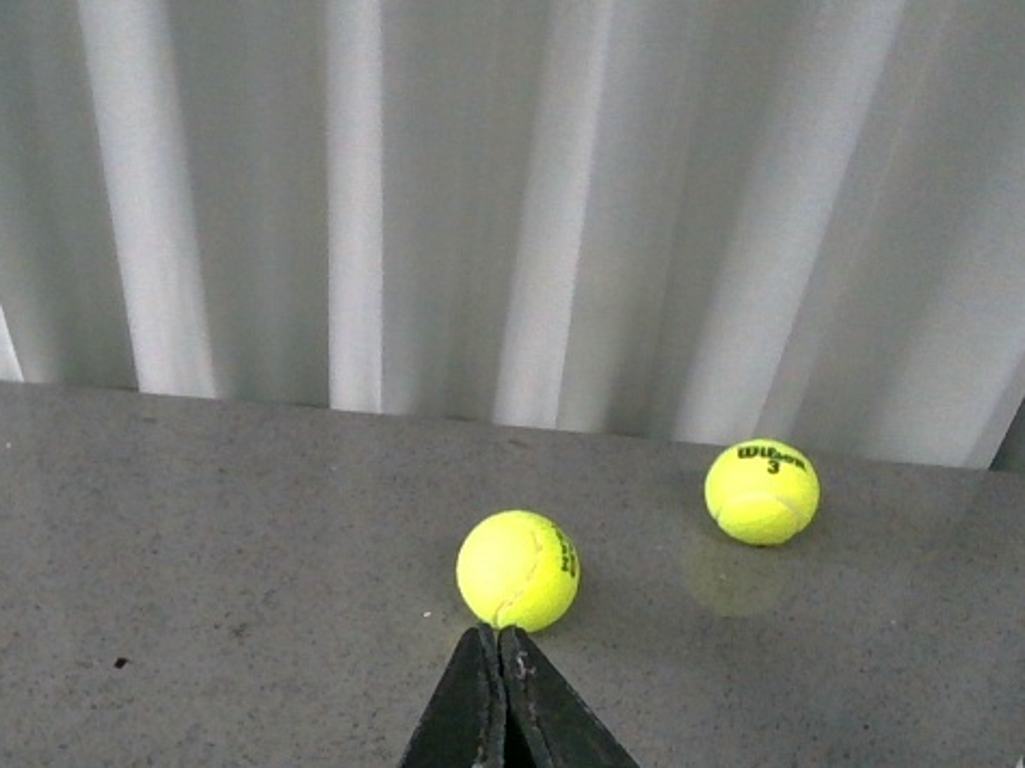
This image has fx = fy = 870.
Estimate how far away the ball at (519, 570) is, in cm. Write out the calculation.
Physical size: about 6.7 cm
Opposite edges: (456, 560), (580, 581)
Size in the image = sqrt((580 - 456)^2 + (581 - 560)^2) = 126 px
Depth = focal length * physical size / size in the image = 870 * 6.7 / 126 = 46.3 cm
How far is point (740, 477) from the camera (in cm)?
54.3
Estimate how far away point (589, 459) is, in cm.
64.6
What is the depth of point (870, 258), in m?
0.599
